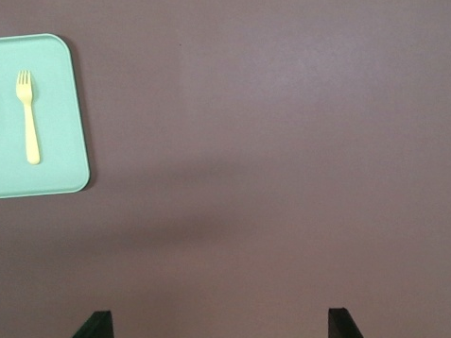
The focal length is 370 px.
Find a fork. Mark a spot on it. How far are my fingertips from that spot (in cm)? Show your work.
Where the fingertips would meet: at (221, 313), depth: about 16.4 cm
Fork: at (23, 82), depth: about 60.8 cm
Forward = object depth - fingertip depth = 60.8 - 16.4 = 44.4 cm
Right of the fingertips: about -36.2 cm
Down from the fingertips: about -22.5 cm
Distance = sqrt(forward^2 + right^2 + down^2) = sqrt(44.4^2 + (-36.2)^2 + (-22.5)^2) = 61.5 cm
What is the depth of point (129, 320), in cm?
69.5
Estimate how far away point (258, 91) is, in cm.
60.8
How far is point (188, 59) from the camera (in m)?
0.600
